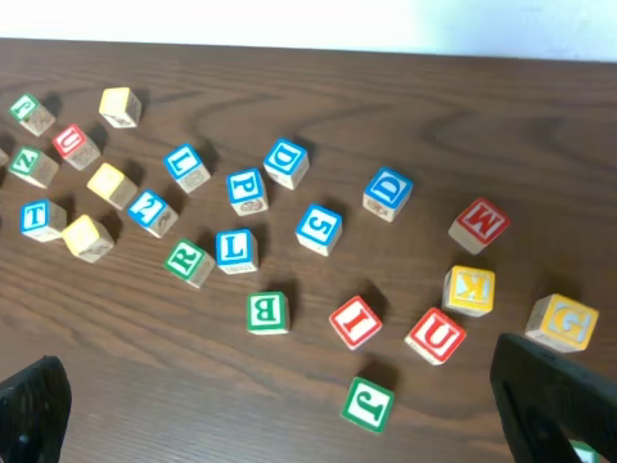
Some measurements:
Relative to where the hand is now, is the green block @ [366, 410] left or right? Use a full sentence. The lateral correction needed for the green block @ [366, 410] is to the right.
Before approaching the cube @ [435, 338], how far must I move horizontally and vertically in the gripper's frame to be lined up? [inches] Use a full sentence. The alignment correction needed for the cube @ [435, 338] in gripper coordinates is 4.8 inches to the right and 5.0 inches down.
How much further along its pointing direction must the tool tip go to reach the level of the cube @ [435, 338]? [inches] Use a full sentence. The cube @ [435, 338] lies ahead of the gripper tips, along the gripper axis, by 6.8 inches.
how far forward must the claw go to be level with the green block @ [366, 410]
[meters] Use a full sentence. Looking down the gripper's axis, the fingertips are behind the green block @ [366, 410] by 0.145 meters.
